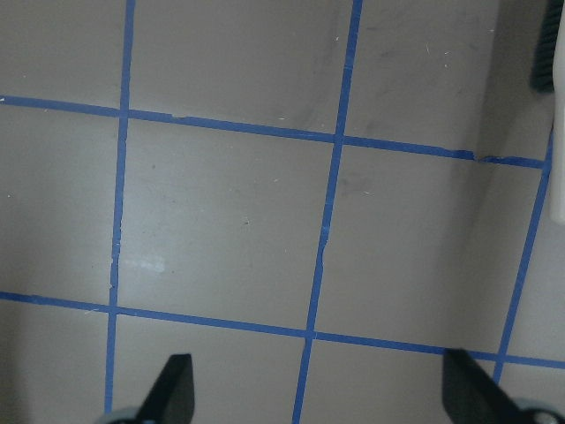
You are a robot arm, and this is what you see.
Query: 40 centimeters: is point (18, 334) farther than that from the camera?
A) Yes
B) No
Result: A
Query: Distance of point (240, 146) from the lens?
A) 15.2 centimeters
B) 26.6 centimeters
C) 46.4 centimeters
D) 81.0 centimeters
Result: C
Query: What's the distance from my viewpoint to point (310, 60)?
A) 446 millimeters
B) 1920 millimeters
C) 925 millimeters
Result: A
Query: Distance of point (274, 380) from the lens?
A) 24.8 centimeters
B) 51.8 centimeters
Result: B
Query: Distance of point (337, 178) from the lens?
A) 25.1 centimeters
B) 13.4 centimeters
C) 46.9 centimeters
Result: C
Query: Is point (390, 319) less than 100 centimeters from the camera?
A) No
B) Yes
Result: B
